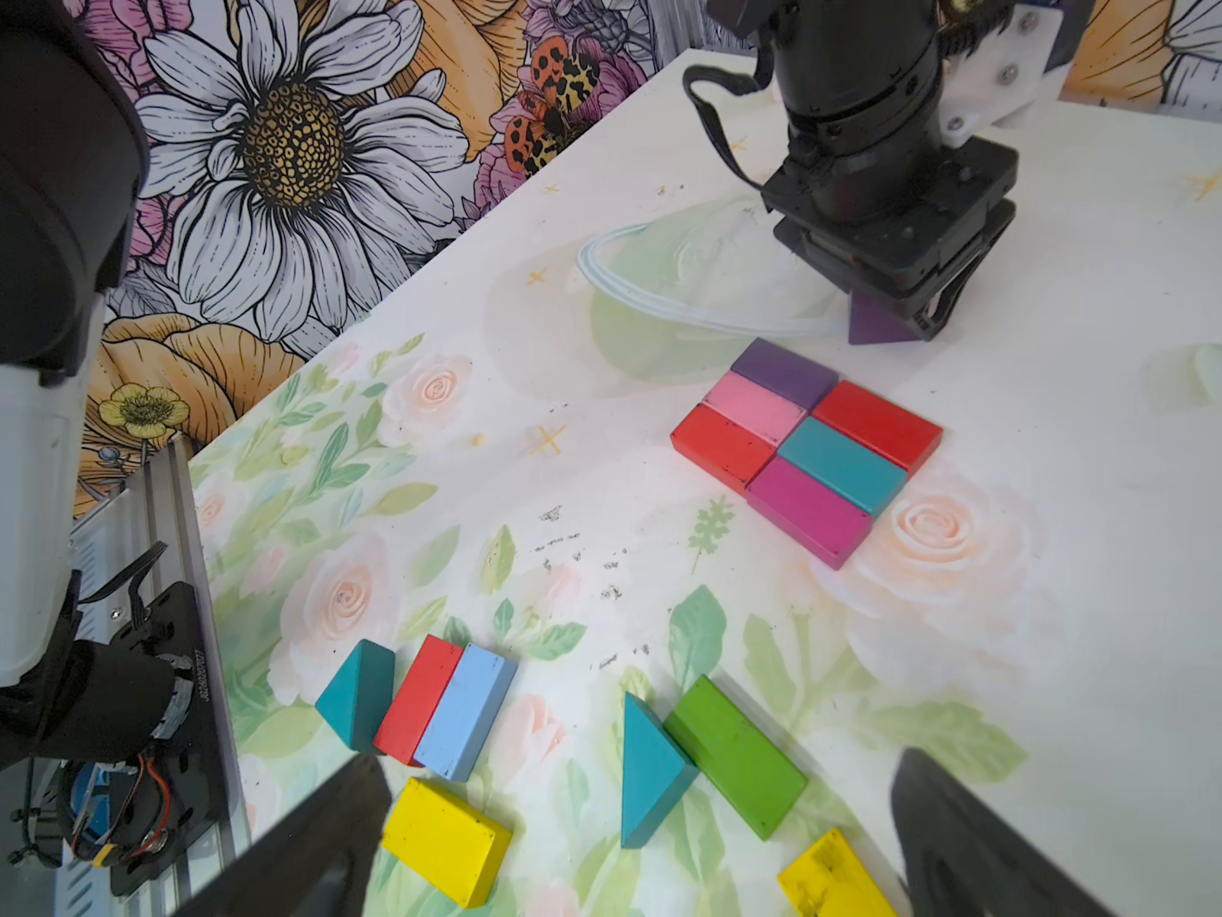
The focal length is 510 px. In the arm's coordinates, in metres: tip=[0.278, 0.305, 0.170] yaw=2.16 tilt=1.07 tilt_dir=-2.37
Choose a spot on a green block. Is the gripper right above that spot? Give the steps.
Green block: at (738, 759)
Going straight down, the gripper lands at: (753, 808)
Gap right in the picture ≈ -0.004 m
Gap up in the picture ≈ 0.017 m
Picture right, in the arm's axes = (cos(yaw), sin(yaw)) = (cos(2.16), sin(2.16)) = (-0.556, 0.831)
Picture up, in the arm's axes = (-sin(yaw), cos(yaw)) = (-0.831, -0.556)
Move = gap right · picture right + gap up · picture up = -0.004 · (-0.556, 0.831) + 0.017 · (-0.831, -0.556) = (-0.012, -0.013) m
New position = tip + move = (0.278, 0.305) + (-0.012, -0.013) = (0.266, 0.292) m
Distance to move = √((-0.012)² + (-0.013)²) = 0.018 m
Lined up (within 0.02 m)? 0.018 < 0.02, so yes
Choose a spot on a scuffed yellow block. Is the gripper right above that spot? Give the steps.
Scuffed yellow block: at (444, 838)
Going straight down, the gripper lands at: (753, 808)
Gap right in the picture ≈ -0.146 m
Gap up in the picture ≈ -0.010 m
Picture right, in the arm's axes = (cos(yaw), sin(yaw)) = (cos(2.16), sin(2.16)) = (-0.556, 0.831)
Picture up, in the arm's axes = (-sin(yaw), cos(yaw)) = (-0.831, -0.556)
Move = gap right · picture right + gap up · picture up = -0.146 · (-0.556, 0.831) + (-0.010) · (-0.831, -0.556) = (0.089, -0.116) m
New position = tip + move = (0.278, 0.305) + (0.089, -0.116) = (0.367, 0.189) m
Distance to move = √(0.089² + (-0.116)²) = 0.146 m
Lined up (within 0.02 m)? 0.146 ≥ 0.02, so no
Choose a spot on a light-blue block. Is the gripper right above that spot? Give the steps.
Light-blue block: at (448, 750)
Going straight down, the gripper lands at: (753, 808)
Gap right in the picture ≈ -0.151 m
Gap up in the picture ≈ 0.025 m
Picture right, in the arm's axes = (cos(yaw), sin(yaw)) = (cos(2.16), sin(2.16)) = (-0.556, 0.831)
Picture up, in the arm's axes = (-sin(yaw), cos(yaw)) = (-0.831, -0.556)
Move = gap right · picture right + gap up · picture up = -0.151 · (-0.556, 0.831) + 0.025 · (-0.831, -0.556) = (0.063, -0.139) m
New position = tip + move = (0.278, 0.305) + (0.063, -0.139) = (0.341, 0.166) m
Distance to move = √(0.063² + (-0.139)²) = 0.153 m
Lined up (within 0.02 m)? 0.153 ≥ 0.02, so no
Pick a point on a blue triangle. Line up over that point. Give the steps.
Blue triangle: at (352, 704)
Going straight down, the gripper lands at: (753, 808)
Gap right in the picture ≈ -0.209 m
Gap up in the picture ≈ 0.046 m
Picture right, in the arm's axes = (cos(yaw), sin(yaw)) = (cos(2.16), sin(2.16)) = (-0.556, 0.831)
Picture up, in the arm's axes = (-sin(yaw), cos(yaw)) = (-0.831, -0.556)
Move = gap right · picture right + gap up · picture up = -0.209 · (-0.556, 0.831) + 0.046 · (-0.831, -0.556) = (0.078, -0.199) m
New position = tip + move = (0.278, 0.305) + (0.078, -0.199) = (0.356, 0.106) m
Distance to move = √(0.078² + (-0.199)²) = 0.214 m
Lined up to begin with (within 0.02 m)? 0.214 ≥ 0.02, so no
